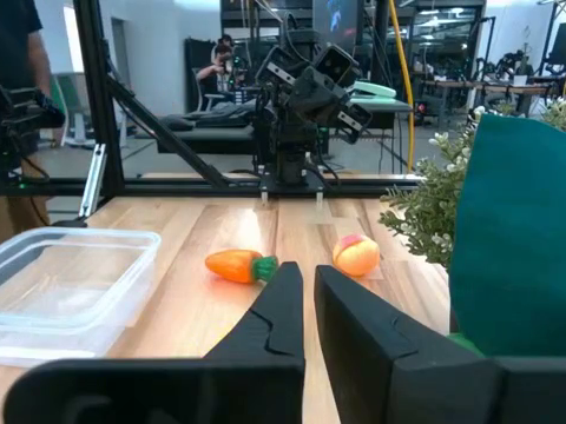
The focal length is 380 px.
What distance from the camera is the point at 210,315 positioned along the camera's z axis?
1.305 feet

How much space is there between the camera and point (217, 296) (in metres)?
0.43

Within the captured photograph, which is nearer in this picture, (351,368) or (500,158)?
(351,368)

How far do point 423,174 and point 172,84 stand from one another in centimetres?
496.3

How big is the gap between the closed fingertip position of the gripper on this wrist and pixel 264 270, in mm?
329

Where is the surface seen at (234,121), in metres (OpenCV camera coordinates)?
(-0.154, -0.282, 1.190)

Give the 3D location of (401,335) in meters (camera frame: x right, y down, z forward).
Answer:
(0.021, 0.022, 0.067)

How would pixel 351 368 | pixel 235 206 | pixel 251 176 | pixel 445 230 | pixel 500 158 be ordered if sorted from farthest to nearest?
pixel 251 176 → pixel 235 206 → pixel 445 230 → pixel 500 158 → pixel 351 368

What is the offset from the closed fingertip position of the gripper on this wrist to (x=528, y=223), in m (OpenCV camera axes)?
(0.129, -0.013, 0.104)

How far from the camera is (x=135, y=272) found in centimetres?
34.4

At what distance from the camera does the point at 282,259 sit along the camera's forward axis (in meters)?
0.52

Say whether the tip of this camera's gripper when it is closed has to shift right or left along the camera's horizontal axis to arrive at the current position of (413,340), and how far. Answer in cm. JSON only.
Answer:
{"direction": "right", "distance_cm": 1.7}

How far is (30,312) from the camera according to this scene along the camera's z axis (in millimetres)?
391

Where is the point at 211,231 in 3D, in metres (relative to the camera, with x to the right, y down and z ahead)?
(-0.114, 0.031, 0.604)

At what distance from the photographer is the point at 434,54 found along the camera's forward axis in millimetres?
4432

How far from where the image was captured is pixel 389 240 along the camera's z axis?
1.891ft

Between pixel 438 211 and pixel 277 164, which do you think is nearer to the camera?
pixel 438 211

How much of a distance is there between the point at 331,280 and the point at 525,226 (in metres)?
0.17

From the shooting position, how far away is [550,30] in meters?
4.15

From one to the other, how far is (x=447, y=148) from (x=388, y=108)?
32.14 inches

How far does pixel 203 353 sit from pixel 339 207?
1.394 ft

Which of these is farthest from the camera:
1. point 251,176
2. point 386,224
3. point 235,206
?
point 251,176

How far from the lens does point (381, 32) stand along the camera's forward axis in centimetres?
104.1

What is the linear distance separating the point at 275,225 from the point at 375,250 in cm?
20.5

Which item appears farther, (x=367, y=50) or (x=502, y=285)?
(x=367, y=50)

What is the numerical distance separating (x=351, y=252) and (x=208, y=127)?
837 mm

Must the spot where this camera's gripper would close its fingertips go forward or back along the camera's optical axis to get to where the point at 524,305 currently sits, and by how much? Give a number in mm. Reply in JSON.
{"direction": "forward", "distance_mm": 98}
